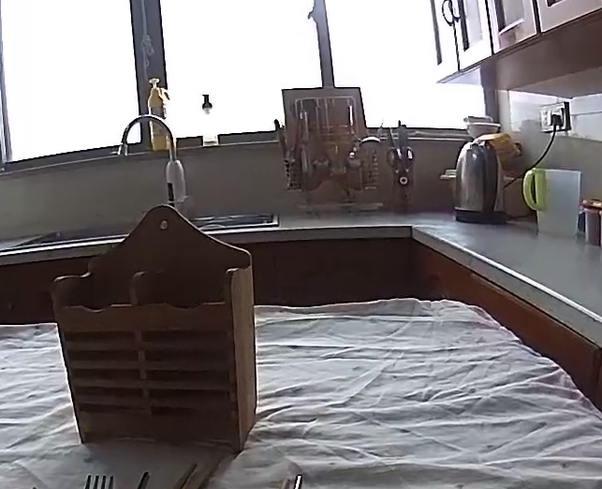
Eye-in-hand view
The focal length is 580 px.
Operator: Can you tell if pixel column 191, row 481 is more than 80 centimetres away from the camera?
(A) Yes
(B) No
Robot: B
Operator: Say whether pixel column 462, row 481 is located less than 20 centimetres from the camera that shot this.
(A) No
(B) Yes
Robot: A
Operator: How far are pixel column 442, row 191 and pixel column 462, row 481 from each other?
(A) 113 centimetres
(B) 160 centimetres
Robot: B
Operator: Depth of pixel column 384, row 261 from the viewer?
(A) 229 centimetres
(B) 84 centimetres
(C) 139 centimetres
Robot: C
Operator: Find which of pixel column 23, row 393 and pixel column 442, row 191 lies farther from the camera.
(A) pixel column 442, row 191
(B) pixel column 23, row 393
Robot: A
Operator: distance camera pixel column 24, row 33
(A) 193 centimetres
(B) 299 centimetres
Robot: A
